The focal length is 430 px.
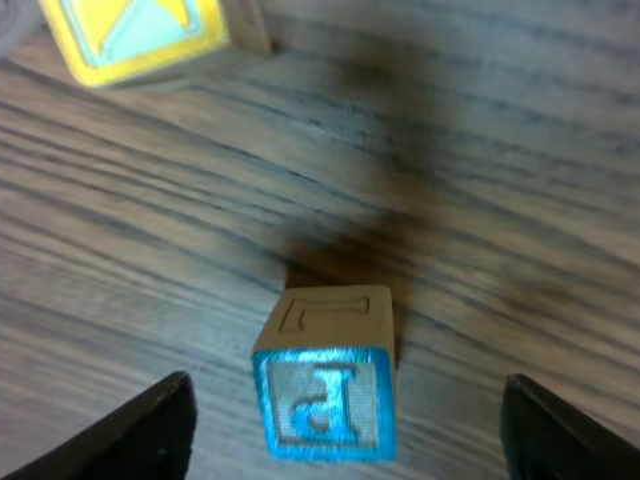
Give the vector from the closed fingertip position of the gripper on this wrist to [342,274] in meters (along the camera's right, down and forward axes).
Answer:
(0.000, -0.025, 0.020)

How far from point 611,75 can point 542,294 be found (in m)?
0.054

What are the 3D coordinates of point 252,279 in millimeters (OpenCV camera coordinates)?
(-18, 11, 119)

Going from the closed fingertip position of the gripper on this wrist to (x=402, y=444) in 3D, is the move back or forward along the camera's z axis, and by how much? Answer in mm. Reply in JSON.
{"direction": "forward", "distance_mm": 35}

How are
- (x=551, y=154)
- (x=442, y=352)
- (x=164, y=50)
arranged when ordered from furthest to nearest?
1. (x=442, y=352)
2. (x=551, y=154)
3. (x=164, y=50)

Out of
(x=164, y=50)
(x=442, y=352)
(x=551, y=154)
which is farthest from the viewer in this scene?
(x=442, y=352)

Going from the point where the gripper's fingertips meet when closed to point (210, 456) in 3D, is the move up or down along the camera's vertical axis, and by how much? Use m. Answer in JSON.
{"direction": "down", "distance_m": 0.036}

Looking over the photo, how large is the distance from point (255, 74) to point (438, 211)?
2.15 inches

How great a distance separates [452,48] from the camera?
94mm

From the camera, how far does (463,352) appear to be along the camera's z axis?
11.7 cm

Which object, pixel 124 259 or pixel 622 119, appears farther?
pixel 124 259

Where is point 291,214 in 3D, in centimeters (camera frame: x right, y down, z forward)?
(-0.7, -0.7, 11.2)

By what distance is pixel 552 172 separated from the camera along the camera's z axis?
9.9 centimetres

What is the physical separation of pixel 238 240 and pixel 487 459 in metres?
0.098

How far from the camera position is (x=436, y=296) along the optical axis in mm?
113

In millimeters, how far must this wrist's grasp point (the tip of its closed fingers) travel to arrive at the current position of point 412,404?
39

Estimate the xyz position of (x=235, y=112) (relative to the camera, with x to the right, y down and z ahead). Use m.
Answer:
(-0.020, -0.031, 0.106)

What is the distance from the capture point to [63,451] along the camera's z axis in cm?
6.3

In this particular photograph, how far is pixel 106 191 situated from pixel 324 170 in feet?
0.193

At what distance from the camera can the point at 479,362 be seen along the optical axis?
0.383ft

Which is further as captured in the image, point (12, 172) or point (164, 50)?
point (12, 172)

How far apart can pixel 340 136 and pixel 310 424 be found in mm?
65

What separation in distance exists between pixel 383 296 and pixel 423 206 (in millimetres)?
25

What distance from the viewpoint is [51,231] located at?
0.406 feet

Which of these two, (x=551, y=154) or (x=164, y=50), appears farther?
(x=551, y=154)

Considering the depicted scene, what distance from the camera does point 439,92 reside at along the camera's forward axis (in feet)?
0.318

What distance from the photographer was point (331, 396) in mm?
89
